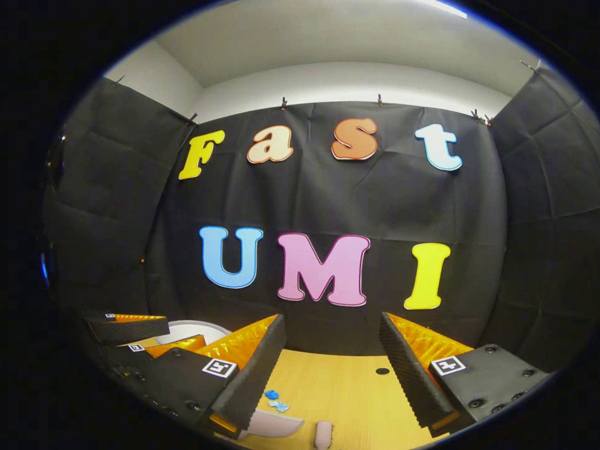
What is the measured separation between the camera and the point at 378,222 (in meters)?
0.723

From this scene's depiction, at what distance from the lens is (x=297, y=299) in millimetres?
778

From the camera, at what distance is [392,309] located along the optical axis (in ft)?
2.242

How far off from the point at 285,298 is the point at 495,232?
1015mm

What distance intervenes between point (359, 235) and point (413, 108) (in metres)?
0.757

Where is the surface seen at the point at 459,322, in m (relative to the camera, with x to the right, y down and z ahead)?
(0.720, 0.523, 0.601)

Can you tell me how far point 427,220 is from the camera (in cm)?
68.0

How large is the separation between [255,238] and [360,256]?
0.439m

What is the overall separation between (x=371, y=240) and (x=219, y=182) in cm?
77.7

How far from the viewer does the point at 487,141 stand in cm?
60.1

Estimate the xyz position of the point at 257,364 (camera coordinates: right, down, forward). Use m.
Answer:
(-0.024, 0.076, 0.074)

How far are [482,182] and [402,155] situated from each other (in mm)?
428

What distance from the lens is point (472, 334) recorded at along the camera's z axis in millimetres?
568

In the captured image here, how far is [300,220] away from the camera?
0.795 meters

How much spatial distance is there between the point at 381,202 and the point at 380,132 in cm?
36.5

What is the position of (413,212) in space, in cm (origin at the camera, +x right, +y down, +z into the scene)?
(43.8, -6.0, 69.0)

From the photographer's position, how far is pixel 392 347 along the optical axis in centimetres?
9.3

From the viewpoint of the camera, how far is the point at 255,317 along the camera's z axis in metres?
0.827
